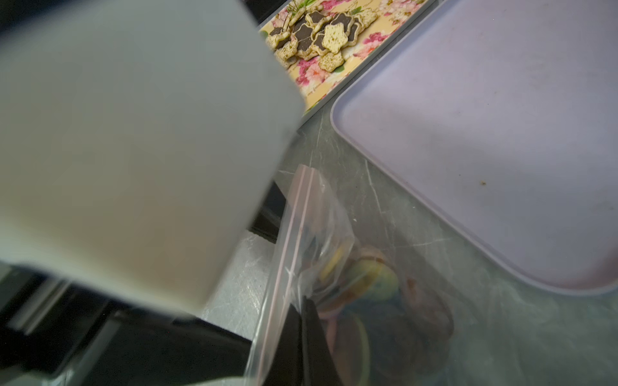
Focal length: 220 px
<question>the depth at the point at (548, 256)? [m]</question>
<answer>0.132 meters.</answer>
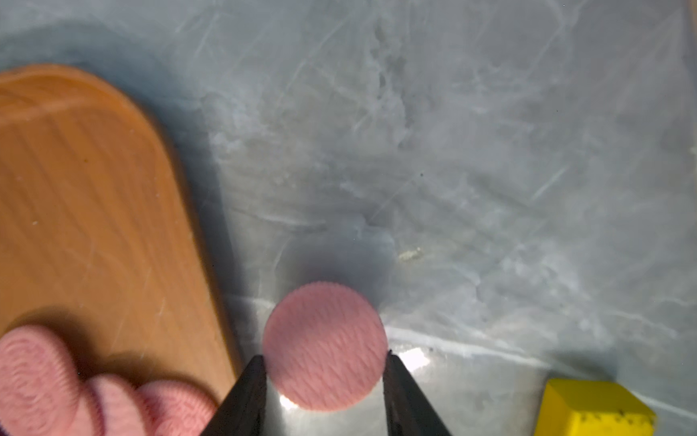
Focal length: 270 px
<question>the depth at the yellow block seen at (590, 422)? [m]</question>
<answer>0.106 meters.</answer>
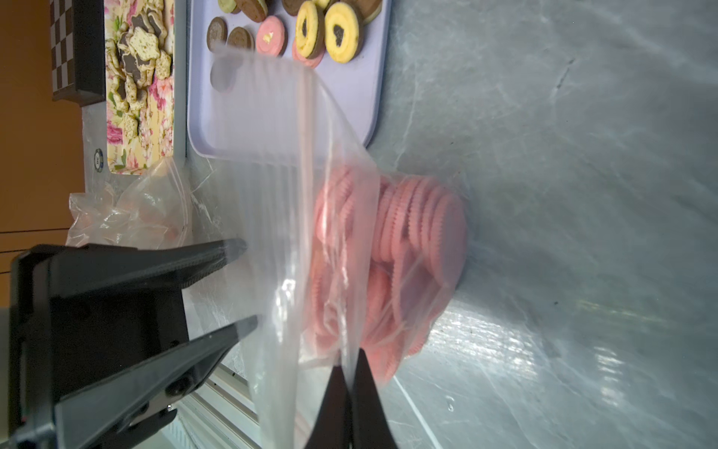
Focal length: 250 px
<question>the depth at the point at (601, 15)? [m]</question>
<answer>0.111 meters.</answer>
